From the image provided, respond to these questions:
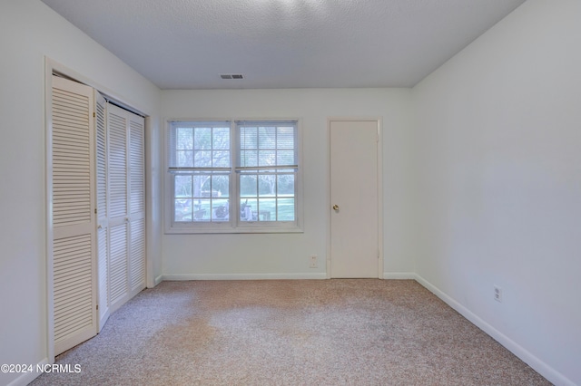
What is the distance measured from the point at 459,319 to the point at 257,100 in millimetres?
3193

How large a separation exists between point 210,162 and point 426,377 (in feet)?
9.84

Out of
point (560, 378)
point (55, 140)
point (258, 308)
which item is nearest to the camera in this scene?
point (560, 378)

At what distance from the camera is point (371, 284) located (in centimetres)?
321

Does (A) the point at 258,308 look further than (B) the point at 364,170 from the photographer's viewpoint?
No

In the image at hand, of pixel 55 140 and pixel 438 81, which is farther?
pixel 438 81

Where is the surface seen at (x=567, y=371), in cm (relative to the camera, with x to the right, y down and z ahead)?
(162, 104, 155)

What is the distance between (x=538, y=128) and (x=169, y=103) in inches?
143

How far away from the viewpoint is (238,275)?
11.2 ft

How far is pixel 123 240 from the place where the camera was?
2.74 meters

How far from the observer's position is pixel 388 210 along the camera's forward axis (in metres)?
3.40

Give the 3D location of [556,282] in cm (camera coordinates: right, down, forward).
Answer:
(161, 54, 161)

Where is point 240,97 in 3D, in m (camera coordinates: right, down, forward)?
(-0.64, -1.22, 3.39)

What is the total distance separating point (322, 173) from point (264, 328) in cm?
191

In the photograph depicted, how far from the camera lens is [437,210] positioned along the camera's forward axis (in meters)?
2.89

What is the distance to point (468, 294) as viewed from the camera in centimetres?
239

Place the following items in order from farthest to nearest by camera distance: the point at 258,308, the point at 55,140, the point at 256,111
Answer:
the point at 256,111
the point at 258,308
the point at 55,140

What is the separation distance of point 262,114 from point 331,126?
90 centimetres

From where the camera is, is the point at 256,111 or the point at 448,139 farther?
the point at 256,111

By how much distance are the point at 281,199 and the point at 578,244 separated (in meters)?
2.61

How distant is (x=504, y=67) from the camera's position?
6.50 feet

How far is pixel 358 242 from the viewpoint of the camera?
341cm

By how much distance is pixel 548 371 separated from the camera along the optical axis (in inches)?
65.1
